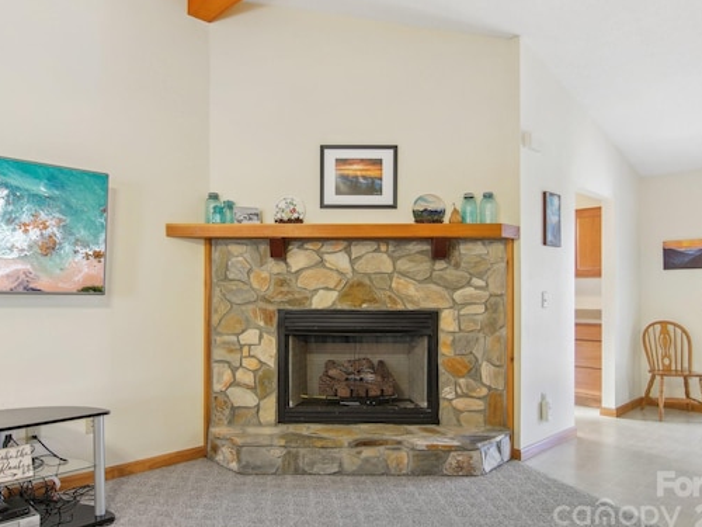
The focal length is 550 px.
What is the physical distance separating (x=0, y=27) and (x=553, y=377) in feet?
12.9

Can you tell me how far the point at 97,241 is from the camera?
3.03 meters

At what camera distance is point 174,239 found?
3.45m

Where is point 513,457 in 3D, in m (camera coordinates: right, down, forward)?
(1.02, 1.22, 3.50)

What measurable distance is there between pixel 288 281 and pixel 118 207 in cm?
110

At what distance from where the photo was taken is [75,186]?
2936 mm

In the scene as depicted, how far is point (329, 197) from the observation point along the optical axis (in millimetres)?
3564

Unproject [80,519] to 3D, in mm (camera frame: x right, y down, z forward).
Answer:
(-1246, 1178, 2568)

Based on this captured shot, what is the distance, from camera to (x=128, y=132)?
324cm

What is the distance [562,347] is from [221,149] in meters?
2.78

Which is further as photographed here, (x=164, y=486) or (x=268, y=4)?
(x=268, y=4)

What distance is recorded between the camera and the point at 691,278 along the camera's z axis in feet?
16.9

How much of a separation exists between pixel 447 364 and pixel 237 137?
2000 millimetres

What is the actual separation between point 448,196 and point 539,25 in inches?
45.7

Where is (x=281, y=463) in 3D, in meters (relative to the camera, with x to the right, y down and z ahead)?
(-0.40, 1.15, 3.21)

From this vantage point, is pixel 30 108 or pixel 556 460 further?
pixel 556 460

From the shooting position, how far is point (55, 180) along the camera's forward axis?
2.86m

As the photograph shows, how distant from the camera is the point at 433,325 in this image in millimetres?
3534

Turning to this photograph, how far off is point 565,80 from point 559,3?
102 centimetres

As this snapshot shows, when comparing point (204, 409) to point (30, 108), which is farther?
point (204, 409)

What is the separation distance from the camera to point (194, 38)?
11.5ft
